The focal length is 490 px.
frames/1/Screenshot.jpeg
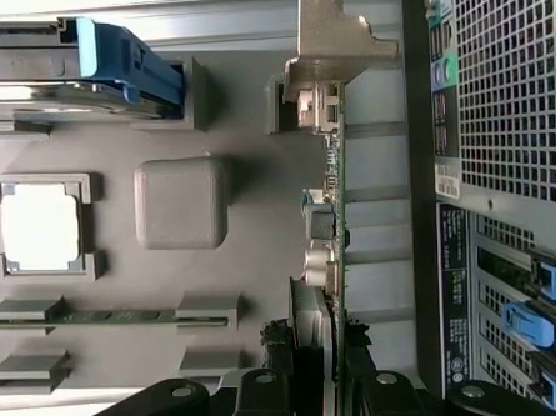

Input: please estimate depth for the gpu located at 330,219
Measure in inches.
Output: 6.0in
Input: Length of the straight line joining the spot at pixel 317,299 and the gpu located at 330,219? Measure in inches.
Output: 1.0in
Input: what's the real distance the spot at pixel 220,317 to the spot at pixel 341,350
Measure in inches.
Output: 6.4in
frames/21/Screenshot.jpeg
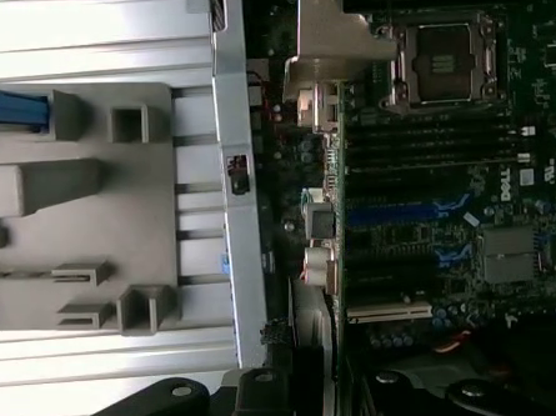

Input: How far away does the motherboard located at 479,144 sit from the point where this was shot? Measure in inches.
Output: 15.4in
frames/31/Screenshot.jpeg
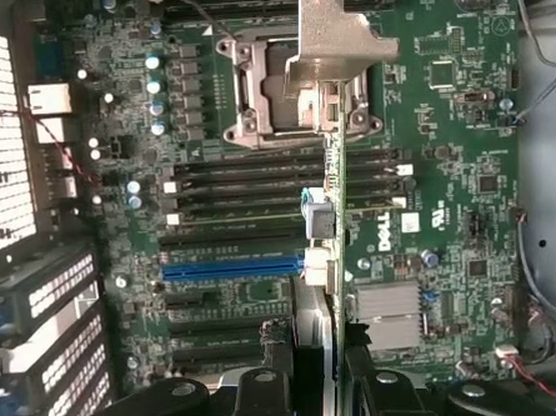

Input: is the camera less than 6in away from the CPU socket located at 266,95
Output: No
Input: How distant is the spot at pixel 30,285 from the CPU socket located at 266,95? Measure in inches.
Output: 6.8in
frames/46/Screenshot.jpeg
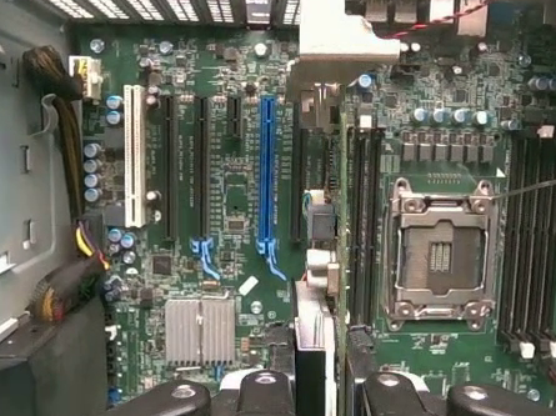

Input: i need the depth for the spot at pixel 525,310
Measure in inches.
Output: 13.0in
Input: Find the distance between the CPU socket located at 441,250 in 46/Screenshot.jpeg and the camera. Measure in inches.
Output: 12.7in
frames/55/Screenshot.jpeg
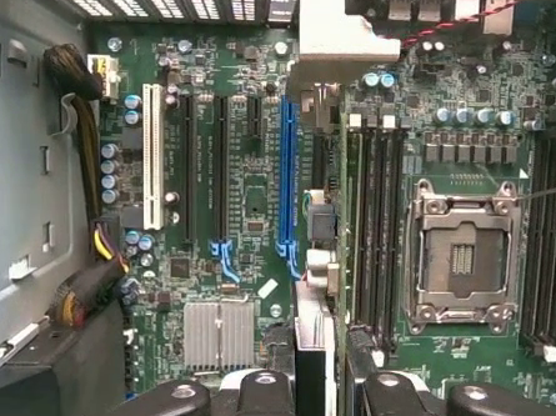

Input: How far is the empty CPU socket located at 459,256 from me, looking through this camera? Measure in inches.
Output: 12.5in
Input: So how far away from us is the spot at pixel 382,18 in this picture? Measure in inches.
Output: 11.4in
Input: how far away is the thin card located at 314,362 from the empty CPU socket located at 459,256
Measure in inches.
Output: 8.6in
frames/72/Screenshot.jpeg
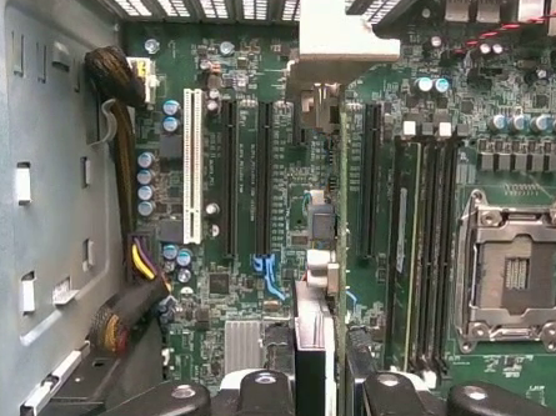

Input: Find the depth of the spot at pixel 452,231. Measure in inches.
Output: 11.5in
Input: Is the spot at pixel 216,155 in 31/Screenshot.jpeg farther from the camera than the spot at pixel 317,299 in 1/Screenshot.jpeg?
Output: Yes
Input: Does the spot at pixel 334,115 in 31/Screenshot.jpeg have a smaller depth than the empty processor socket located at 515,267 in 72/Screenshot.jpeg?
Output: Yes
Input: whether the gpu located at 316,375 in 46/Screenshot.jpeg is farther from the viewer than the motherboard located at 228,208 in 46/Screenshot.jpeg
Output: No
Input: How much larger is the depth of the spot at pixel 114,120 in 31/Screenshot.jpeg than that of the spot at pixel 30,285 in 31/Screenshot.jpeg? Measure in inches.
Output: 3.0in
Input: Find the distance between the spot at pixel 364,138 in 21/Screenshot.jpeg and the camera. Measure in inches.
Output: 15.3in
